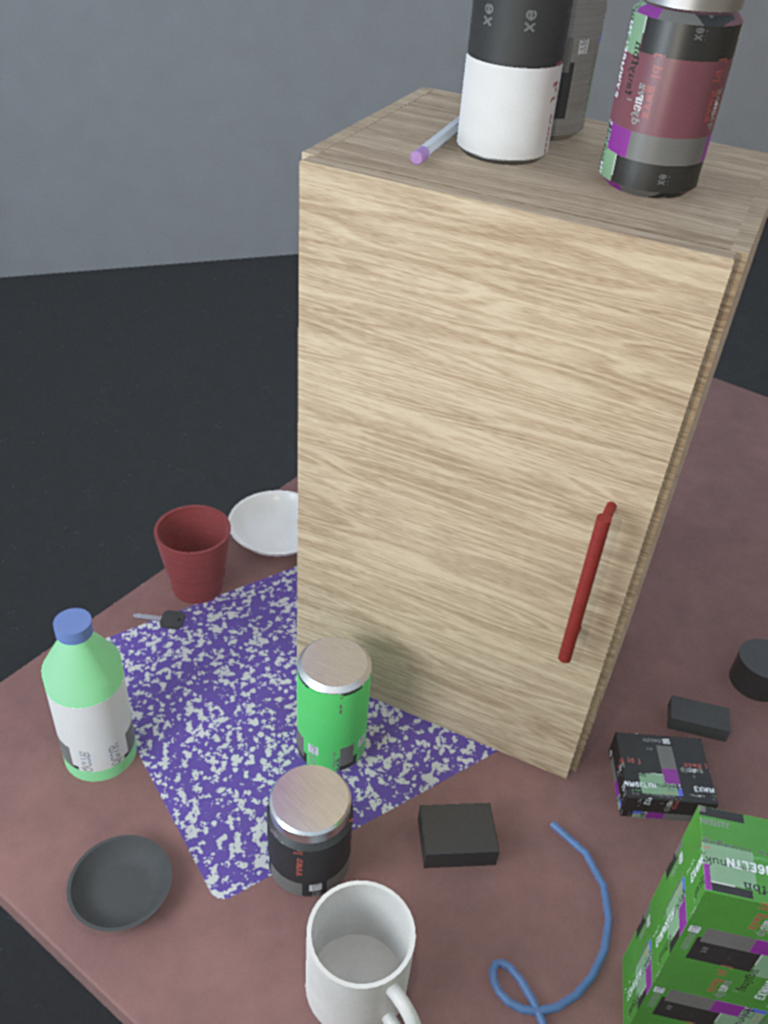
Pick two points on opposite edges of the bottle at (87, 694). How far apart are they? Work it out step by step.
Real span ≈ 6.4 cm
Opposite edges: (49, 701), (126, 687)
Apparent span = sqrt((126 - 49)^2 + (701 - 687)^2) = 78 px
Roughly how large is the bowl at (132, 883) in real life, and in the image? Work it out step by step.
Real span ≈ 8.3 cm
Opposite edges: (67, 883), (170, 883)
Apparent span = 170 - 67 = 103 px
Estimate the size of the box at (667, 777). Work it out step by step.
Real span ≈ 8.8 cm
Opposite edges: (613, 773), (711, 781)
Apparent span = sqrt((711 - 613)^2 + (781 - 773)^2) = 98 px
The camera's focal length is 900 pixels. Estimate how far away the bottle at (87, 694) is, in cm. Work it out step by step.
Distance from the camera = focal length * real span / apparent span = 900 * 6.4 / 78 = 73.8 cm
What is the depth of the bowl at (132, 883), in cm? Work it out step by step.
Distance from the camera = focal length * real span / apparent span = 900 * 8.3 / 103 = 72.5 cm
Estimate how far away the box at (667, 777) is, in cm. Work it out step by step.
Distance from the camera = focal length * real span / apparent span = 900 * 8.8 / 98 = 80.8 cm
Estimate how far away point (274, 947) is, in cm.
72.5
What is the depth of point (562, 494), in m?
0.680
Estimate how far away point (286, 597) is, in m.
1.030
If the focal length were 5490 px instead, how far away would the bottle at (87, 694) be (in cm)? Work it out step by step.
Distance from the camera = focal length * real span / apparent span = 5490 * 6.4 / 78 = 450.5 cm
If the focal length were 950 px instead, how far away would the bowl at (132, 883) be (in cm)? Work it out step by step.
Distance from the camera = focal length * real span / apparent span = 950 * 8.3 / 103 = 76.6 cm
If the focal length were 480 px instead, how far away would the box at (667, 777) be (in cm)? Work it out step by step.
Distance from the camera = focal length * real span / apparent span = 480 * 8.8 / 98 = 43.1 cm
